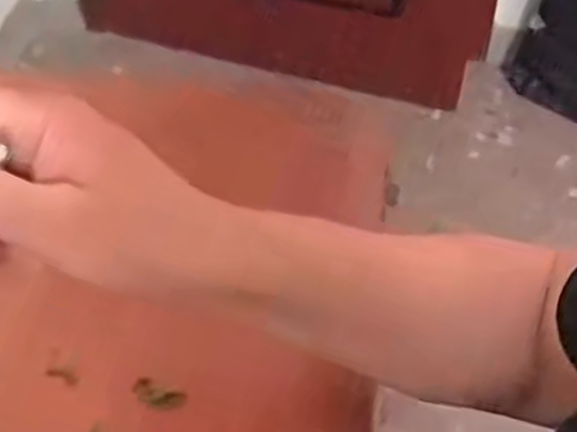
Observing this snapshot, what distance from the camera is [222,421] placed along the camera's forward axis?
449mm

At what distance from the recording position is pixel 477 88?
5.203 ft

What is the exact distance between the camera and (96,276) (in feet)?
1.041

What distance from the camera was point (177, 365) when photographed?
18.43 inches

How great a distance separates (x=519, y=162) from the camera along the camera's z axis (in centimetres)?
147.0

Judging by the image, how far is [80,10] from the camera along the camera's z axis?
65.13 inches

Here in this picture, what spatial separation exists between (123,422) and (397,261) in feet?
0.586

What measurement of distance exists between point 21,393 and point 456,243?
0.249m

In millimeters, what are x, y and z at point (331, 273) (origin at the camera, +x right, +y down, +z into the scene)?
(19, 26, 362)

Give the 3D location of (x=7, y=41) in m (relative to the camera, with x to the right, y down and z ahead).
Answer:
(-0.525, -0.329, 1.537)

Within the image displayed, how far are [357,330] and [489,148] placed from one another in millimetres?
1169

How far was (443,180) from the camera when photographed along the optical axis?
1.439 metres

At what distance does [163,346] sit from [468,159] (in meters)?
1.093

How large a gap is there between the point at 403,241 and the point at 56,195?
166 millimetres

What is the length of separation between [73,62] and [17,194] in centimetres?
131.6

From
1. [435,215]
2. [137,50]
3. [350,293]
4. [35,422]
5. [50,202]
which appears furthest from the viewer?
[137,50]

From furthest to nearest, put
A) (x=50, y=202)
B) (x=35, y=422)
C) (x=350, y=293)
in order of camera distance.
(x=35, y=422)
(x=350, y=293)
(x=50, y=202)

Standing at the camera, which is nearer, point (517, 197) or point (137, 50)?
point (517, 197)

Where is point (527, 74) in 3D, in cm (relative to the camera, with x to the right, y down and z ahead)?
(45.7, -27.0, 149.4)

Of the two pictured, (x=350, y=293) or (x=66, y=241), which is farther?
(x=350, y=293)

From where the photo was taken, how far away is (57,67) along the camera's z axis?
154.1 cm

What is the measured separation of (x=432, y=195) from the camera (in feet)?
4.637
